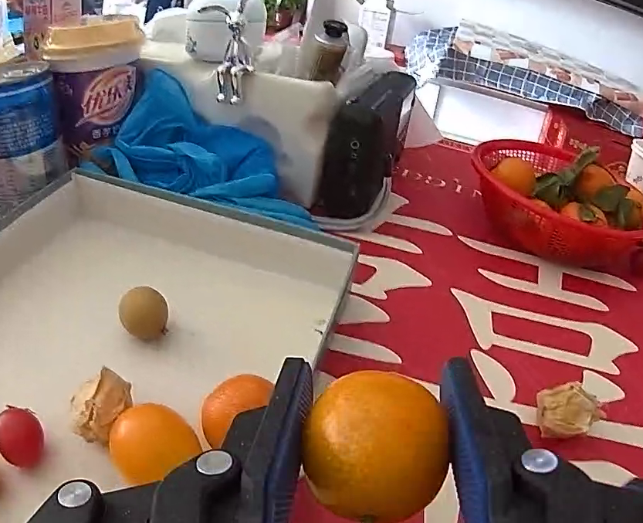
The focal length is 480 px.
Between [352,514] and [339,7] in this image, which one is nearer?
[352,514]

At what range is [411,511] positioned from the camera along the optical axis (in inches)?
3.57

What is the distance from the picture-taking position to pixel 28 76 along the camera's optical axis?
0.246 m

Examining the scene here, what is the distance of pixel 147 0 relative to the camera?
158.1 centimetres

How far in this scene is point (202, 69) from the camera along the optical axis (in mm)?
319

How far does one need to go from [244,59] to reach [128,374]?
215 millimetres

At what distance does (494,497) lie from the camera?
0.068m

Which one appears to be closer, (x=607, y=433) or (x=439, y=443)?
(x=439, y=443)

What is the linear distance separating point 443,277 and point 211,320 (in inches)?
6.00

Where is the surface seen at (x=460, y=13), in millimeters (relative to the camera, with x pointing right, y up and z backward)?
(529, 984, -1636)

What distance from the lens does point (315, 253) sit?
0.272 m

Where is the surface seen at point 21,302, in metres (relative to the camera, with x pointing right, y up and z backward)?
(-0.176, -0.024, -0.236)

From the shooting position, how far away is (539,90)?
4.513ft

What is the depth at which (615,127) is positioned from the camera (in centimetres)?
134.8

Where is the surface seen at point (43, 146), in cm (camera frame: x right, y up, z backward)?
(-18.7, 7.4, -27.0)

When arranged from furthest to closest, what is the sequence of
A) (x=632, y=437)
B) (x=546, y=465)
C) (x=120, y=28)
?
(x=120, y=28) → (x=632, y=437) → (x=546, y=465)

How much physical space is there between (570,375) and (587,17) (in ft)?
5.931

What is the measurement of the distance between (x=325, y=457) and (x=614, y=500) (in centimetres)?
5.8

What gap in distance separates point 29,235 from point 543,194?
369mm

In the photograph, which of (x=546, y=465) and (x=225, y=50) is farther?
(x=225, y=50)

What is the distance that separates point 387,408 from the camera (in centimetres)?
9.6

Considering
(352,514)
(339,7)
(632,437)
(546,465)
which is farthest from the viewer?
(339,7)

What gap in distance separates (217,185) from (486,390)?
20.0 cm
